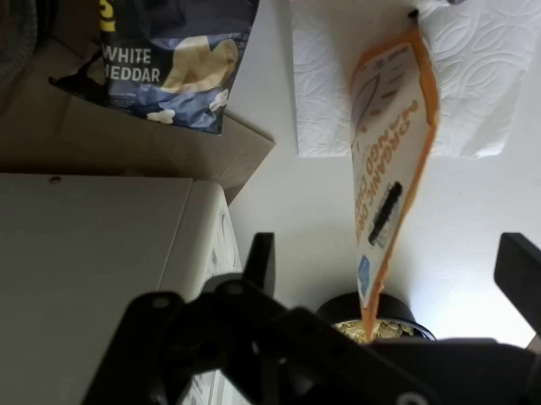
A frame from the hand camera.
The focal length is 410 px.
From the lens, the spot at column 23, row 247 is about 0.321 m away.
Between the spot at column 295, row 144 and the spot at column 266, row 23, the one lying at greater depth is the spot at column 295, row 144.
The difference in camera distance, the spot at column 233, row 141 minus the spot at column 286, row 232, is -0.074 m.
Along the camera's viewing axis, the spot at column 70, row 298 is 0.285 m out.
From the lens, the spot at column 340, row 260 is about 0.465 m away.
